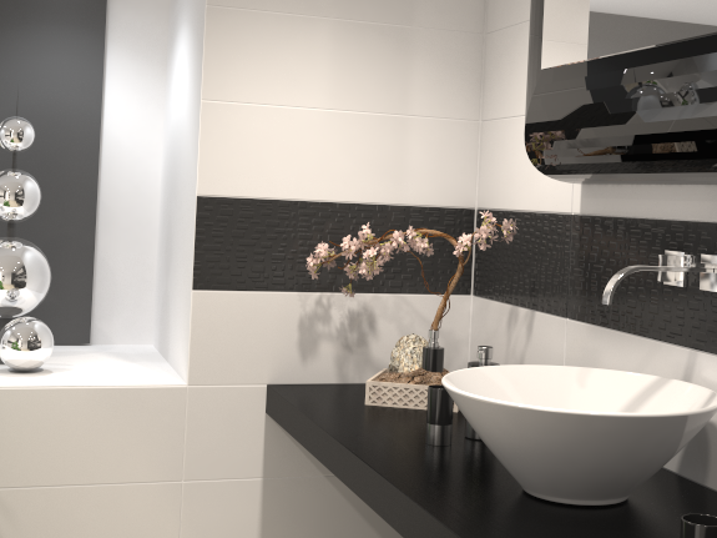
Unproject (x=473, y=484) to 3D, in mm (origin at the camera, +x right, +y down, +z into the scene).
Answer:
(235, 439, 2280)

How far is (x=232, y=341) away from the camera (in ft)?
10.9

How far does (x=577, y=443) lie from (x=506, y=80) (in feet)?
5.24

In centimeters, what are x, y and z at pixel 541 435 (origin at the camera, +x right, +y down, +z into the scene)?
(33, 30, 202)

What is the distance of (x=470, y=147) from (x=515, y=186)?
1.02 ft

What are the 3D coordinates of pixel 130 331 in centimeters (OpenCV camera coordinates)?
(-83, 22, 408)

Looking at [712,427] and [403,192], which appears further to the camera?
[403,192]

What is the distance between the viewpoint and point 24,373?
337 cm

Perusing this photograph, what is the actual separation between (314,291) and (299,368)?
24 cm

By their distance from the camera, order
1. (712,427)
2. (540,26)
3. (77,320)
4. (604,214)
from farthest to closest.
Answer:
(77,320) → (604,214) → (540,26) → (712,427)

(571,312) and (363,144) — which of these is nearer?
(571,312)

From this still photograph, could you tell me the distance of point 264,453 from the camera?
11.1ft

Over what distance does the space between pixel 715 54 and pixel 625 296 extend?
2.88 ft

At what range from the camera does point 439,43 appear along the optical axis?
136 inches

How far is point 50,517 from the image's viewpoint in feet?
10.6

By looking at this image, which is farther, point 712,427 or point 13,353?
point 13,353

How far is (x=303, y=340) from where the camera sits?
134 inches

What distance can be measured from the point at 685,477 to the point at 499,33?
156 cm

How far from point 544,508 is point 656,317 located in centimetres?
62

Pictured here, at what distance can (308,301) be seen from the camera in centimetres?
339

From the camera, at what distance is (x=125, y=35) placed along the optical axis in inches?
157

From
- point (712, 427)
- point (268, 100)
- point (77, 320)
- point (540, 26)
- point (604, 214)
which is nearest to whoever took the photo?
point (712, 427)

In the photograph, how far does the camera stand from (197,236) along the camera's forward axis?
3277 millimetres
